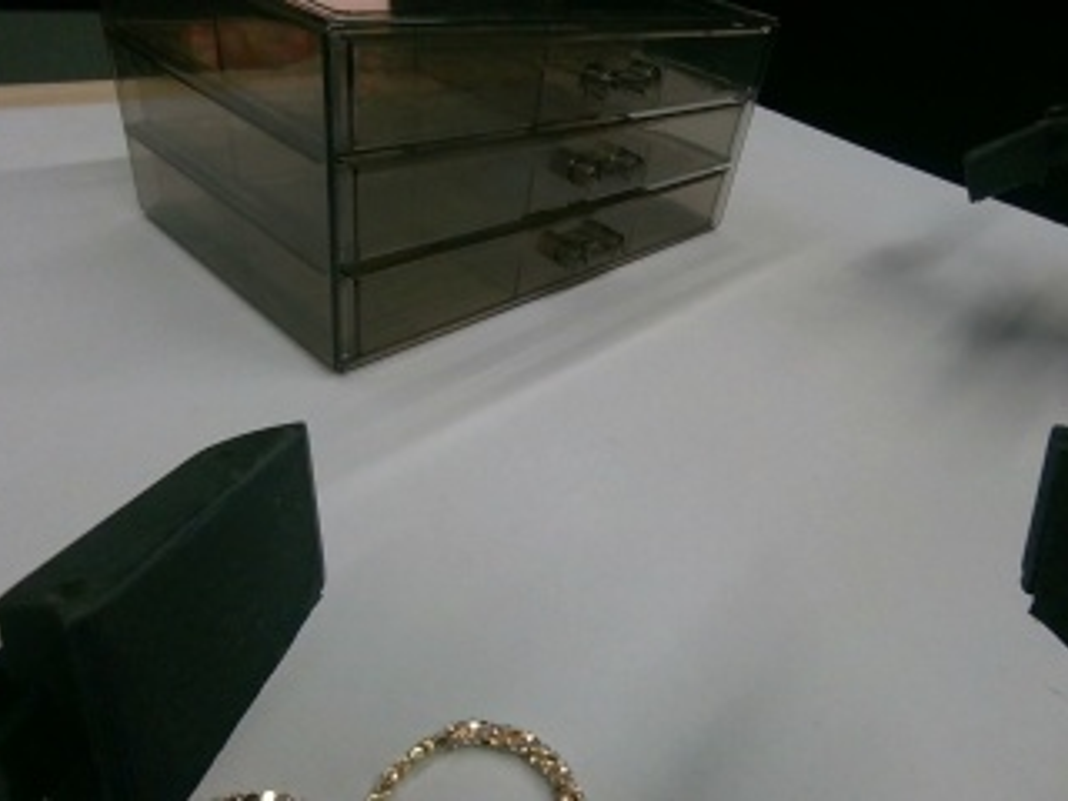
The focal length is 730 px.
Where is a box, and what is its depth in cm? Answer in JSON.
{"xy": [408, 158], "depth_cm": 21.2}
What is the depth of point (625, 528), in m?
0.210
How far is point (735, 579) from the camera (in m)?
0.203
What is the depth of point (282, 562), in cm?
7.8
